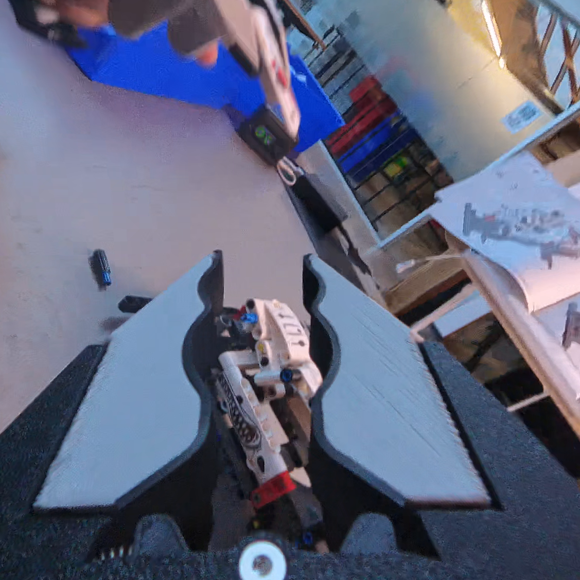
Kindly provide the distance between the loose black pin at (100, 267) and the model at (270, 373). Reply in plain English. Straight-line distance, the loose black pin at (100, 267) to the model at (270, 373): 13.1 cm.
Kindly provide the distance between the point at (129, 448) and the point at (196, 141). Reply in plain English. Straight-line distance, the point at (129, 448) to the point at (196, 141): 47.3 cm.
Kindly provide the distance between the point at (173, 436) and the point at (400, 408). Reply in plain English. Straight-line distance, the point at (173, 436) to the point at (400, 408): 4.2 cm.
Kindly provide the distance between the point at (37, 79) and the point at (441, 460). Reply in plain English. Straight-line distance, the point at (37, 79) to the point at (441, 460): 38.3 cm.
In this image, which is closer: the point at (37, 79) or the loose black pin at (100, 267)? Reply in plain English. Measured from the camera, the closer of the point at (37, 79) and the loose black pin at (100, 267) is the loose black pin at (100, 267).
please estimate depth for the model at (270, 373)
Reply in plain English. Judging by eye, the model at (270, 373) is 20.3 cm from the camera.
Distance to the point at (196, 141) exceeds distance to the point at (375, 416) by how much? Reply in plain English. Subtracting the depth of the point at (375, 416) from that of the point at (196, 141) gives 41.1 cm.
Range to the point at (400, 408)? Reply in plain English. Judging by eye, the point at (400, 408) is 7.9 cm from the camera.
